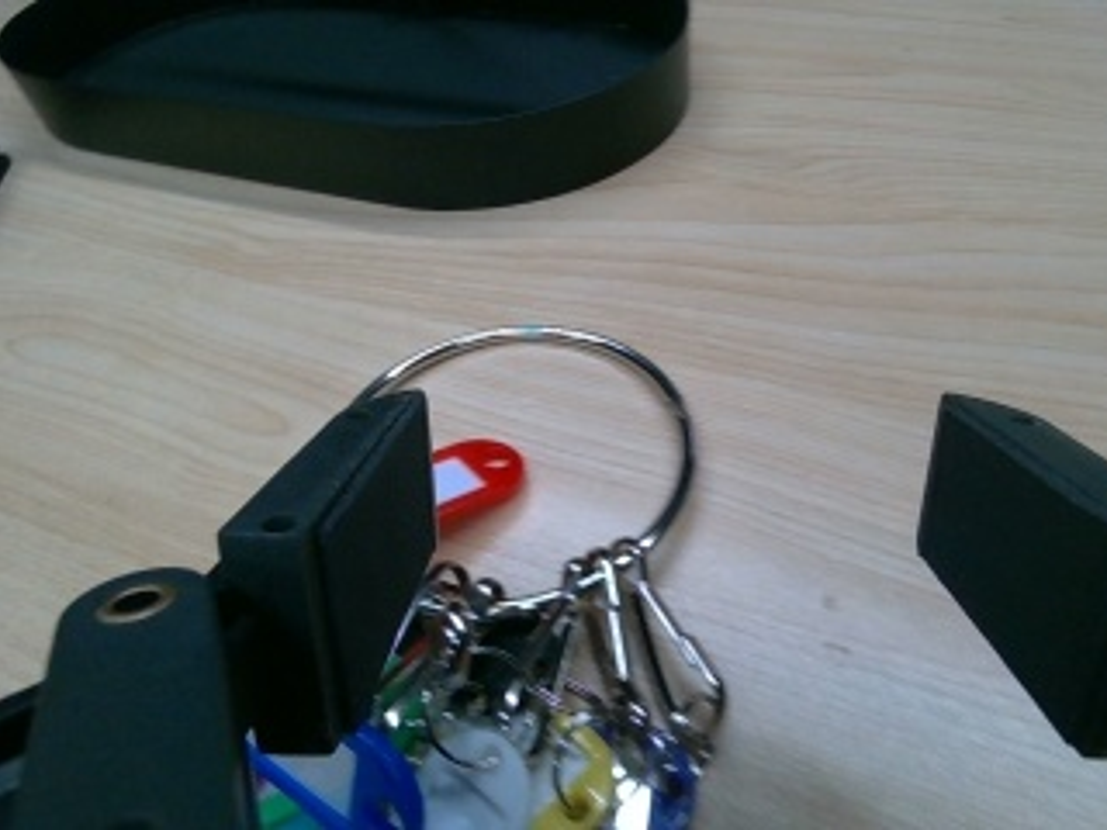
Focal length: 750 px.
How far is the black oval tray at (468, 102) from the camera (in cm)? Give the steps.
Real size ≈ 24.4 cm
Edges: (36, 103), (683, 103)
Size in pixels = 683 - 36 = 647 px
Depth = focal length · real size / size in pixels = 750 · 24.4 / 647 = 28.3 cm
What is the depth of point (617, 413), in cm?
18.1
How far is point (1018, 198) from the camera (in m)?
0.229
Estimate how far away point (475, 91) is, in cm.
29.8
